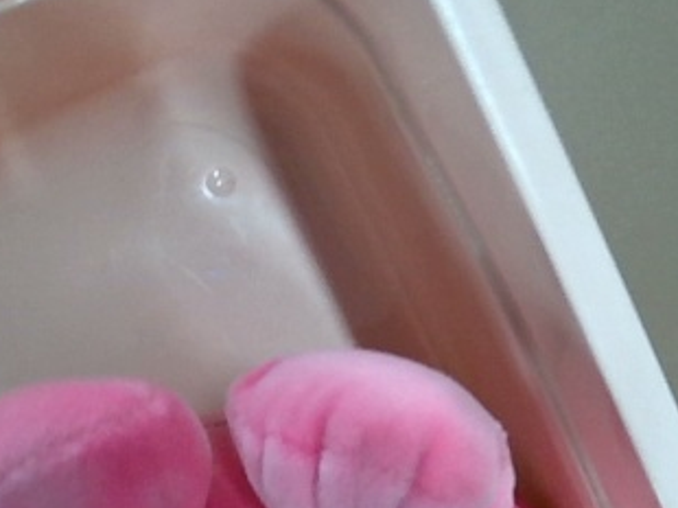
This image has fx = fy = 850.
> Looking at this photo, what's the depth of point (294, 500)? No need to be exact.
0.16m.
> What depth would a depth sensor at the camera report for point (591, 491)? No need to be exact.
0.21m.
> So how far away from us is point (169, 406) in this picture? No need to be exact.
0.16m.
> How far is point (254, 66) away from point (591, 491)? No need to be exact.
0.17m.
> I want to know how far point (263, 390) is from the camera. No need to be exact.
0.17m.
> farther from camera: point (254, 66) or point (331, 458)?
Point (254, 66).
